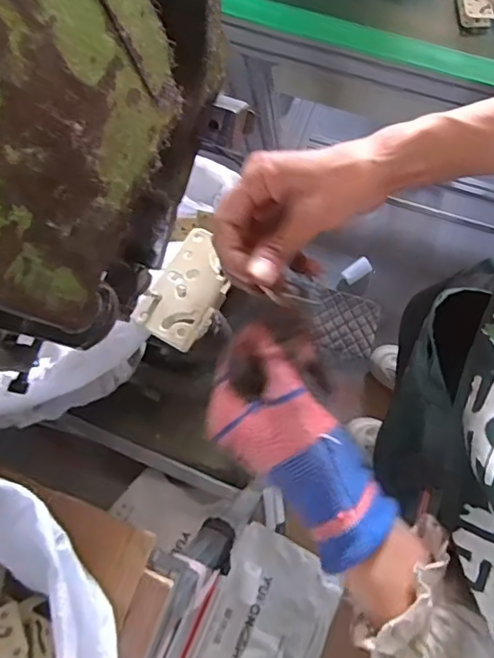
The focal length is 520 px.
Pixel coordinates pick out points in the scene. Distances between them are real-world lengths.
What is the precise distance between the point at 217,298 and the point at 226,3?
486 mm

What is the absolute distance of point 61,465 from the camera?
1.34 meters

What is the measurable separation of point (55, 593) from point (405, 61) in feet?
2.11

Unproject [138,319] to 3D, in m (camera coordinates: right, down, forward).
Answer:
(-0.067, -0.014, 0.372)

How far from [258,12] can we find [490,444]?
616mm

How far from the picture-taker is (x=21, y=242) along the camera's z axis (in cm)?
14.3

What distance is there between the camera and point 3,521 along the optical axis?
45.8 centimetres

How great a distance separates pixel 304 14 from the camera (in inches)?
24.44

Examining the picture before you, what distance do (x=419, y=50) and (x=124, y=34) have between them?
1.946 feet

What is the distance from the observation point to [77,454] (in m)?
1.34

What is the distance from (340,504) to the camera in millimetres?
305

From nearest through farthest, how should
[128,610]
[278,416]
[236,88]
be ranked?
1. [278,416]
2. [128,610]
3. [236,88]

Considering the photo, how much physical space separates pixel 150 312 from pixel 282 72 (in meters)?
0.61

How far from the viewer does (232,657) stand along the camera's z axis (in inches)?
53.10

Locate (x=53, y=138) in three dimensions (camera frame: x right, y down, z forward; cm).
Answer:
(-4.8, -5.1, 13.6)

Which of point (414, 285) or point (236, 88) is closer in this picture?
point (236, 88)

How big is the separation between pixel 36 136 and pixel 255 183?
0.643 ft

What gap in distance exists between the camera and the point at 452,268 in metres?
1.33

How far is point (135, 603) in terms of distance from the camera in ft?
1.78

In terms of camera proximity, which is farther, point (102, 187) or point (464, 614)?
point (464, 614)

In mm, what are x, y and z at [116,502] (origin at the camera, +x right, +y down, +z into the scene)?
(-259, 342, 1342)

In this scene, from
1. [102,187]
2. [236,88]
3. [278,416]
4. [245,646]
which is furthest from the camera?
[245,646]
